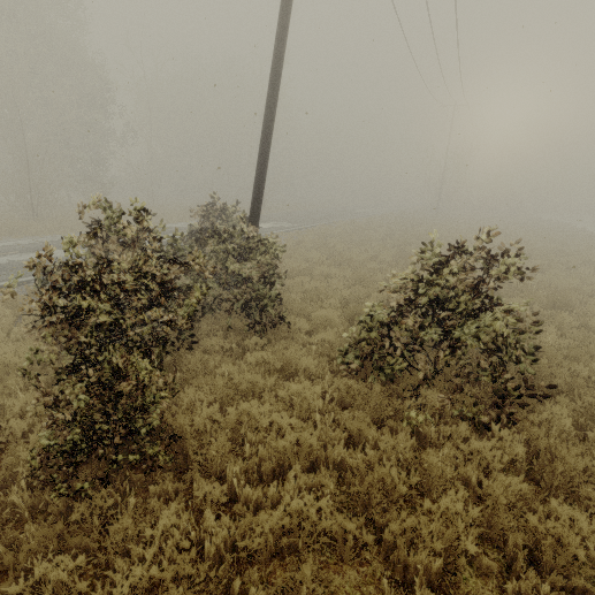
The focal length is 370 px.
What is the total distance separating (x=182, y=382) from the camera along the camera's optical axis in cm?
657

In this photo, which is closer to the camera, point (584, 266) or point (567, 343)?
point (567, 343)

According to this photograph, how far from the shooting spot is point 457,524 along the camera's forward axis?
3.60 meters

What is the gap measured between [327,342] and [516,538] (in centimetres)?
471

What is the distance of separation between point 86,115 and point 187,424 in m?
30.6

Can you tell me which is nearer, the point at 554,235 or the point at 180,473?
the point at 180,473

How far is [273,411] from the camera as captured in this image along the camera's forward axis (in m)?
5.28

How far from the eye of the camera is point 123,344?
406cm

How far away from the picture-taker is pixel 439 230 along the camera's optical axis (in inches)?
1065

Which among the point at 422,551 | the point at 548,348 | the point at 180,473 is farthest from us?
the point at 548,348

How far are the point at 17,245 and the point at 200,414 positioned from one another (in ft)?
50.1

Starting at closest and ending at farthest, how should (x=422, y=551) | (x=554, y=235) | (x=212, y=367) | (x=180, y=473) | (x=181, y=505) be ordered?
1. (x=422, y=551)
2. (x=181, y=505)
3. (x=180, y=473)
4. (x=212, y=367)
5. (x=554, y=235)

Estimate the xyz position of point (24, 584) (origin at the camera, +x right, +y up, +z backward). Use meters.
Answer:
(-2.35, -2.47, -3.11)

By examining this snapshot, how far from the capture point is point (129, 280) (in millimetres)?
3585

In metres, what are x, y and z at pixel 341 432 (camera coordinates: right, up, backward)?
(0.62, -1.93, -5.21)

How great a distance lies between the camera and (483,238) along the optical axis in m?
5.46

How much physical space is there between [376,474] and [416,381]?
2637mm

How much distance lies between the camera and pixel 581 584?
340cm

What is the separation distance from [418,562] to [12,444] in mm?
5249

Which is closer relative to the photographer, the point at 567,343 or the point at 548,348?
the point at 548,348

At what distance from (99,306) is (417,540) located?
3.60m

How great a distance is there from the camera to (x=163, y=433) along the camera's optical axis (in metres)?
4.53
